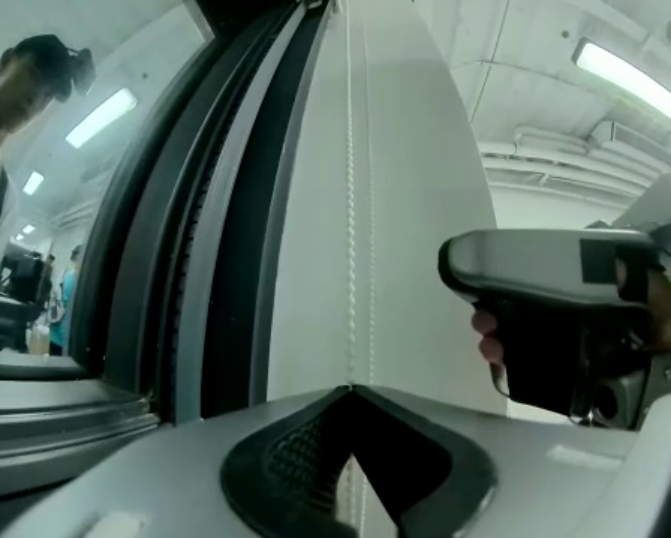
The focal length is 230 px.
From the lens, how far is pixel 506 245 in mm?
79

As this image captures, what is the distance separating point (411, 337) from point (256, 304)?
0.138 m

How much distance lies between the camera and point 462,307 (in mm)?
184

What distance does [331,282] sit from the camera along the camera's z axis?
0.216m

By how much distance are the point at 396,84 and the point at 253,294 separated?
0.351 m

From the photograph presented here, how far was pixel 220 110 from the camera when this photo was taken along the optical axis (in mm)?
205

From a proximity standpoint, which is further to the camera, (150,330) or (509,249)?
(150,330)

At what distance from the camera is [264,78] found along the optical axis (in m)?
0.237

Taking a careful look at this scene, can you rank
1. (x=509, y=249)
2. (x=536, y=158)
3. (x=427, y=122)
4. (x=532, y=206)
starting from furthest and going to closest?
(x=532, y=206) > (x=536, y=158) > (x=427, y=122) > (x=509, y=249)

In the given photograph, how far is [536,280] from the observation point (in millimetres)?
69

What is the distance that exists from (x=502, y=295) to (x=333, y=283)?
0.152 meters

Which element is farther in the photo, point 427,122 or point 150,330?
point 427,122

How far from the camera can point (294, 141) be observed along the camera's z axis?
0.856 feet

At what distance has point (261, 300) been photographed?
195mm

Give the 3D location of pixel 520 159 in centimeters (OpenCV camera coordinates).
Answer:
(154.5, -95.4, 146.7)

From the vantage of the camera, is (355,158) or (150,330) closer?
(150,330)

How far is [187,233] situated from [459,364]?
0.843ft

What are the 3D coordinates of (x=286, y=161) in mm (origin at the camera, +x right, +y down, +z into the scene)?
(-56, -122, 241)

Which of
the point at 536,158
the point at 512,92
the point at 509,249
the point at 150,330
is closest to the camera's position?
the point at 509,249

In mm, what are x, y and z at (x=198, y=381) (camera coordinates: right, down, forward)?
(-113, 90, 158)

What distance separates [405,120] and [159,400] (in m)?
0.388

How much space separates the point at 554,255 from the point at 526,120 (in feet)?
7.864

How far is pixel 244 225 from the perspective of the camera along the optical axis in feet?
0.686
